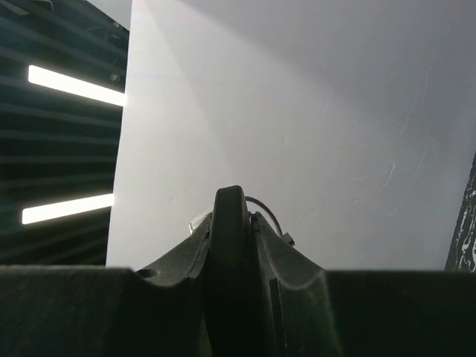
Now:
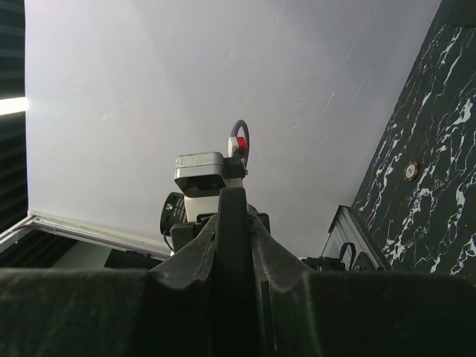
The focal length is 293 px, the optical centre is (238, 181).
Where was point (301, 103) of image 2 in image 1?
[360, 178]
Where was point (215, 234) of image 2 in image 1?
on the gripper
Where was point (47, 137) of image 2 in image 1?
[124, 221]
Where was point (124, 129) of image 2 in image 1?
[188, 212]
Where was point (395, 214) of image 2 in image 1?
out of view
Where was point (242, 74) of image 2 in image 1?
[296, 154]
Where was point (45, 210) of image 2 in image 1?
hidden
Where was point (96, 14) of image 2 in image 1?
[170, 117]
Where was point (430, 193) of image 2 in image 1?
out of view
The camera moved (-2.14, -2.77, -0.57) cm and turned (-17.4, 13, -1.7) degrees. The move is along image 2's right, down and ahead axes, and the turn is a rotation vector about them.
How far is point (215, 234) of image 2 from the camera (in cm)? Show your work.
Same point in image 1: it moves with the camera, so can't triangulate
Depth ≈ 10.7 cm
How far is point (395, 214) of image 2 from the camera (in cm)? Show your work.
Same point in image 1: out of view, so can't triangulate
Depth ≈ 57.6 cm
